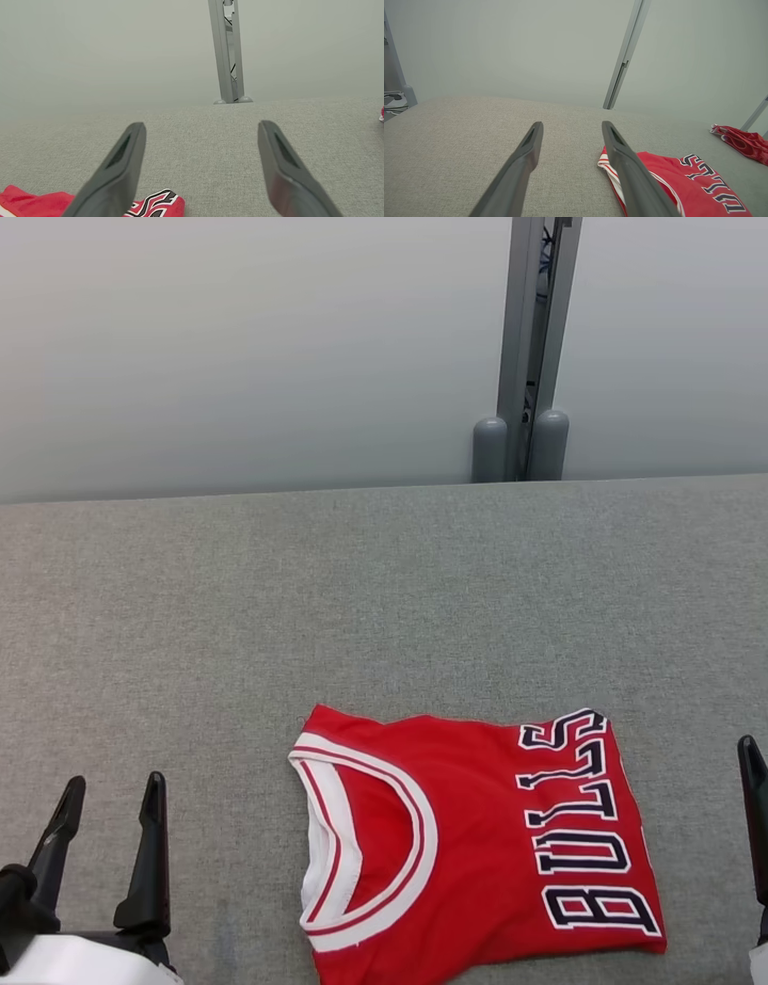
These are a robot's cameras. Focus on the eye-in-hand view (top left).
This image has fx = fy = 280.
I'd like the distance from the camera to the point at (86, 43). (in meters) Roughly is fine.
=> approximately 0.76m
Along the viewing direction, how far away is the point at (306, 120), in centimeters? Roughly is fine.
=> approximately 38cm
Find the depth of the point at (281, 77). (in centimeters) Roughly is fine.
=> approximately 72cm
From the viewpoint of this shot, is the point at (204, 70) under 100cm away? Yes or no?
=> yes
